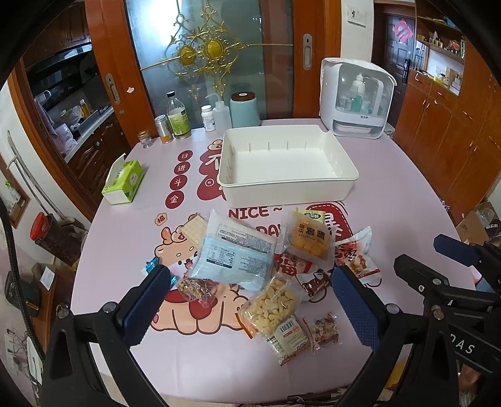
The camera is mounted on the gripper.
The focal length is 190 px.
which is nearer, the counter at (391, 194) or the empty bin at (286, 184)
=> empty bin
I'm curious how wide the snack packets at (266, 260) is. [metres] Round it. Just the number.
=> 0.13
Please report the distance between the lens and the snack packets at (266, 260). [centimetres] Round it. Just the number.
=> 33
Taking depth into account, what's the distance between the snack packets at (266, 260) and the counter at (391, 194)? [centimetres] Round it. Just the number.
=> 42
